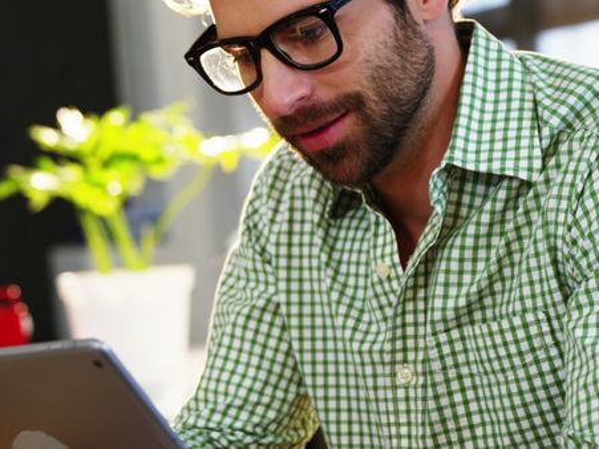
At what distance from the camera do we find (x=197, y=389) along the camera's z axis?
1.57m

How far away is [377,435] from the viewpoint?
1.46 metres

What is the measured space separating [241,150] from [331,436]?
6.56ft

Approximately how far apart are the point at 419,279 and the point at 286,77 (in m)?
0.28

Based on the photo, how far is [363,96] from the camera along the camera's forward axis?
1.37 m

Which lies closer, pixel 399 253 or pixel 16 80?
pixel 399 253

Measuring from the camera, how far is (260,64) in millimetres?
1359

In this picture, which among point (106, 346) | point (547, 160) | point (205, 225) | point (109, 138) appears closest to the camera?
point (106, 346)

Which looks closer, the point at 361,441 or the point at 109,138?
the point at 361,441

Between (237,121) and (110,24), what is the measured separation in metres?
0.82

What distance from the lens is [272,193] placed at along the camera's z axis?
5.29ft

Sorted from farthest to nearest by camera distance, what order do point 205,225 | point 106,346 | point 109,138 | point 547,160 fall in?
point 205,225, point 109,138, point 547,160, point 106,346

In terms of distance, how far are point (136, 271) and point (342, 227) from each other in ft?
6.24

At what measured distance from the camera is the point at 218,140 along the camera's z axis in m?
3.48

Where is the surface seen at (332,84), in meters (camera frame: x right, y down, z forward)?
(0.04, -0.16, 1.36)

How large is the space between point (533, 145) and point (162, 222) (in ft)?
9.27

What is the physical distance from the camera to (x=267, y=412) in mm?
1543

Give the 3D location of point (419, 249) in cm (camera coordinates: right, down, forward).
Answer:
(13, 3, 135)

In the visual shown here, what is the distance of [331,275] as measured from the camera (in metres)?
1.51

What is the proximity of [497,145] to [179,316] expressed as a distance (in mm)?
2126

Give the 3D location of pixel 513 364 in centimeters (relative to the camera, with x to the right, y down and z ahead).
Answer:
(23, 15, 132)

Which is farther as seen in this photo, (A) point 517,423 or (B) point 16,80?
(B) point 16,80

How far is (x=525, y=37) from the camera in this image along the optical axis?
12.6ft
